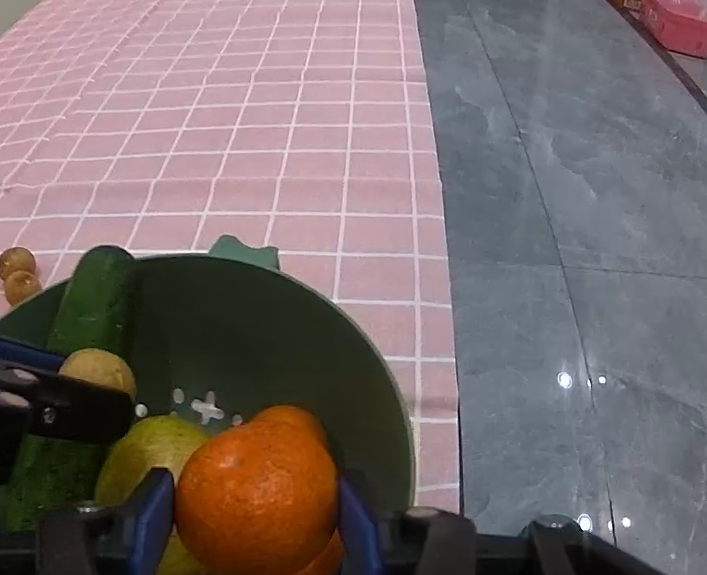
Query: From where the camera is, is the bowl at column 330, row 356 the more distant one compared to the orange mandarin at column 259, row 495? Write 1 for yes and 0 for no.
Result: 1
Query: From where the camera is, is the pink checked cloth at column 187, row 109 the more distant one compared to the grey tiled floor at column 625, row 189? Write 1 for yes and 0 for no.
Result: 0
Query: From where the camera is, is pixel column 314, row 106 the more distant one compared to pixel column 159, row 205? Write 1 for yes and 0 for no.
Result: 1
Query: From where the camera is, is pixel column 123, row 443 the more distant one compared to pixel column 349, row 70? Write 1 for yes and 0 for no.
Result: 0
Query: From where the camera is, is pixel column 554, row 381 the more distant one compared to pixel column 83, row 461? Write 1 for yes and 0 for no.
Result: 1
